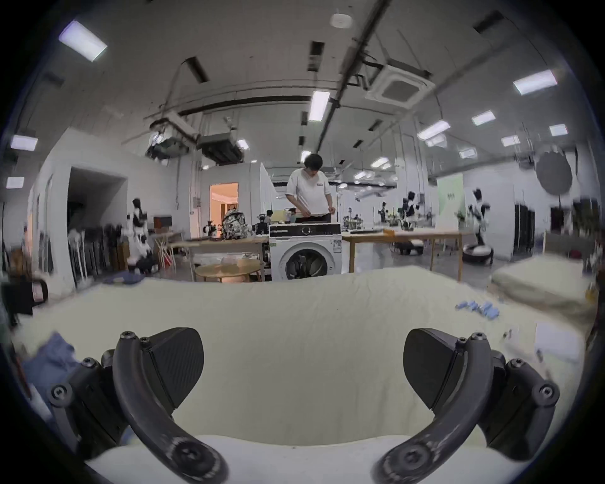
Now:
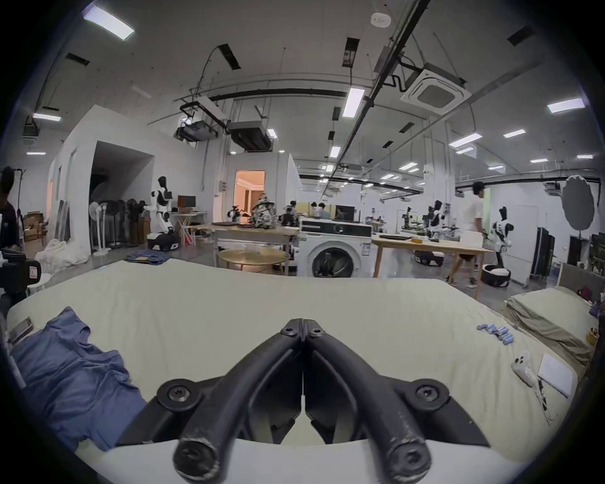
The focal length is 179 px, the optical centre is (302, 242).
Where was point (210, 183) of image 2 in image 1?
[184, 201]
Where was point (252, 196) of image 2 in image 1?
[228, 209]
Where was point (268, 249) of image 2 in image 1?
[245, 260]
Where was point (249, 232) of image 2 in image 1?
[221, 244]
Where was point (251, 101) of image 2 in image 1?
[220, 113]
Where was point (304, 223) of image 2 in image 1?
[272, 228]
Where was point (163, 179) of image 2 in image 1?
[137, 201]
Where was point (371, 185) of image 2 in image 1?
[346, 186]
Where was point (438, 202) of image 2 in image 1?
[411, 193]
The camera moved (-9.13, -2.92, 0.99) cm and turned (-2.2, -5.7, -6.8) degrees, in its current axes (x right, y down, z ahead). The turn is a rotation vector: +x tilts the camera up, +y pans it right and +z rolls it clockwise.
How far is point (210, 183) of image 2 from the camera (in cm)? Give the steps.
In image 1: (184, 201)
Lens distortion: too large to triangulate
Depth ≈ 540.3 cm
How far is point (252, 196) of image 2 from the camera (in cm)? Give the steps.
In image 1: (228, 209)
Lens distortion: small
With the camera's turn undone = (228, 209) rotated by (2.2, 5.7, 6.8) degrees = (252, 196)
Shift in x = 252 − 252 = 0 px, too small to triangulate
Depth ≈ 642.9 cm
